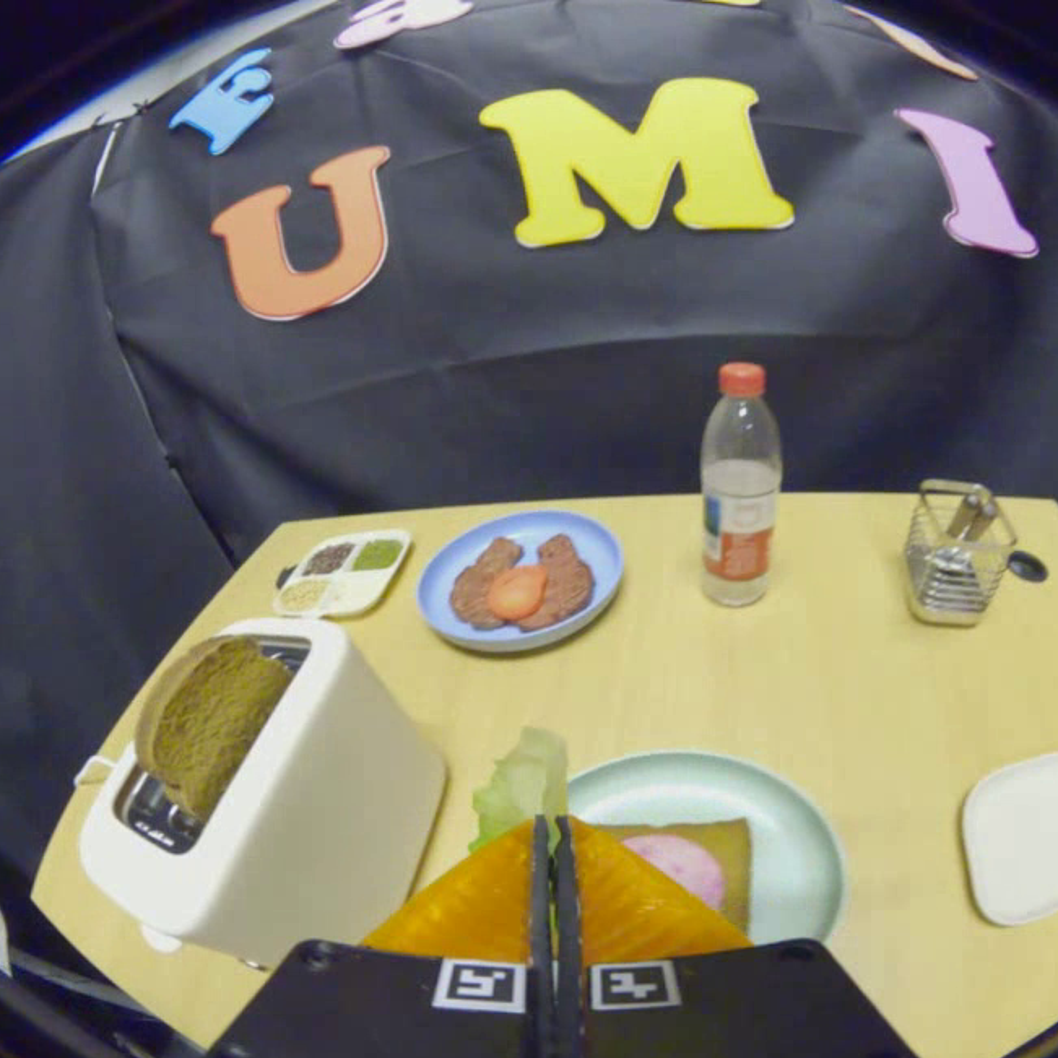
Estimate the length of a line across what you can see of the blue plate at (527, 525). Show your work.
True span ≈ 20.6 cm
Edges: (419, 607), (621, 556)
Span in the image = √((621 - 419)² + (607 - 556)²) = 208 px
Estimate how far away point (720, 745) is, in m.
0.345
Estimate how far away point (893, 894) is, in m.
0.217
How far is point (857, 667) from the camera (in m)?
0.373
